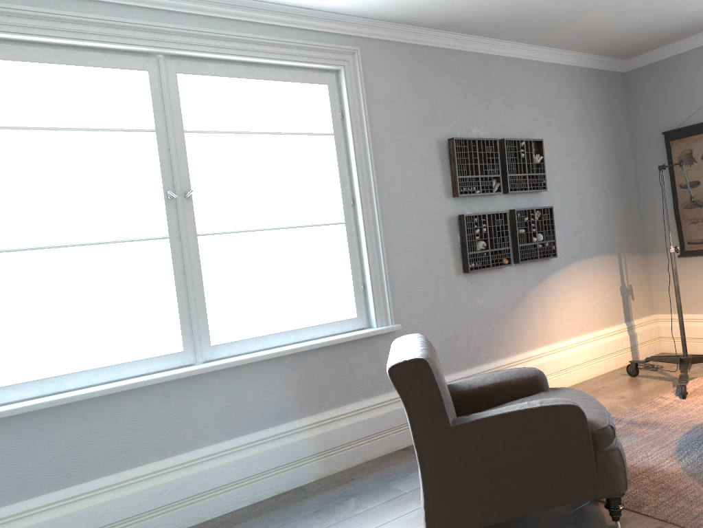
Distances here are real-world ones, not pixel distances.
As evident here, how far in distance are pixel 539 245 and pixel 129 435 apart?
3.27 metres

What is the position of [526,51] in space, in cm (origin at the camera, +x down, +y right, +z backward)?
(-167, 140, -487)

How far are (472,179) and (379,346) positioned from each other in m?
1.42

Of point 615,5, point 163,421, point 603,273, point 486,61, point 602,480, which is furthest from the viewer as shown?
point 603,273

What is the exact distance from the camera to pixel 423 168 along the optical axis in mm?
4190

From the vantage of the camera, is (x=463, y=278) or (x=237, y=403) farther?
(x=463, y=278)

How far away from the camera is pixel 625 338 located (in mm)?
5361

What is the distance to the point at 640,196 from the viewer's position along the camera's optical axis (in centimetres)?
574

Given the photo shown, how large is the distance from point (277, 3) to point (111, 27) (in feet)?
3.15

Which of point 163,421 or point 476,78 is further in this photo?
point 476,78

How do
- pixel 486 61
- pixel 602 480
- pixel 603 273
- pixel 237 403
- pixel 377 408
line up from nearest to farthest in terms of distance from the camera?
pixel 602 480
pixel 237 403
pixel 377 408
pixel 486 61
pixel 603 273

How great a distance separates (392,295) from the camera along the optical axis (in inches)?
155

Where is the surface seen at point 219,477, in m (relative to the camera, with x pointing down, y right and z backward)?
(1.12, -0.68, -3.15)

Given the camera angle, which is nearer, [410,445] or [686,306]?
[410,445]

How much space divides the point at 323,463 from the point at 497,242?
203cm

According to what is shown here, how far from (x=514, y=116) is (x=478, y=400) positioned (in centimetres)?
259

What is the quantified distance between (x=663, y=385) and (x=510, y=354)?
3.82 ft

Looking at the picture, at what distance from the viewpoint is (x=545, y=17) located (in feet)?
14.0

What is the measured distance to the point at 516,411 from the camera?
2438mm

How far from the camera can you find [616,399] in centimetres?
434

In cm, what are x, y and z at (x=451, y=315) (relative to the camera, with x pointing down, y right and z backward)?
(38, 69, -424)

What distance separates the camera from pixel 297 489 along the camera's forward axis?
3.36 meters

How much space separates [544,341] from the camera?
479cm
